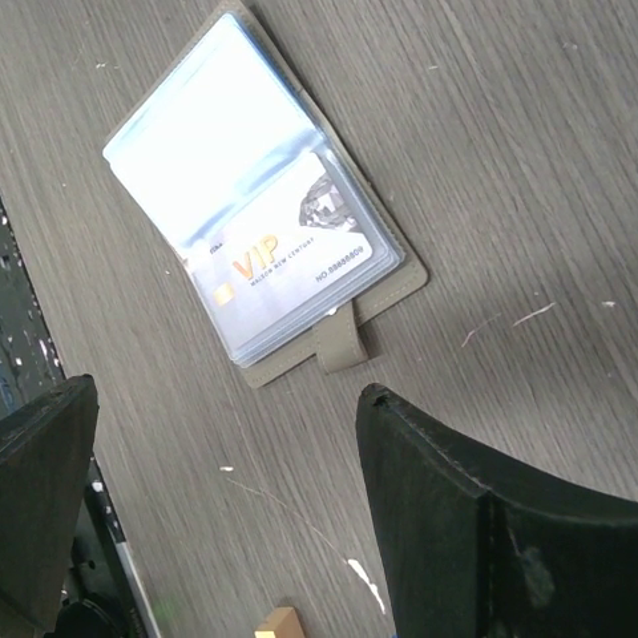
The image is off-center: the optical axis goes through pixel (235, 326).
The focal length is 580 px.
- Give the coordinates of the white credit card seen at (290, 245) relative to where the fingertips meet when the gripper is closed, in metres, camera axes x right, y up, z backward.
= (0.028, 0.054, -0.108)
